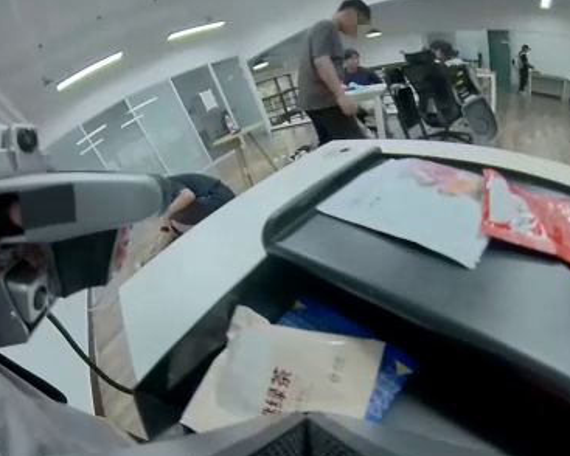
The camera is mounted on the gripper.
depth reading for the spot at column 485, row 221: 0.09 m.
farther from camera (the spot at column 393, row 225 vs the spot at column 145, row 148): The spot at column 145, row 148.
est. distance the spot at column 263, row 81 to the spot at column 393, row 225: 6.06 m.
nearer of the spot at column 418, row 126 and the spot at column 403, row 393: The spot at column 403, row 393.
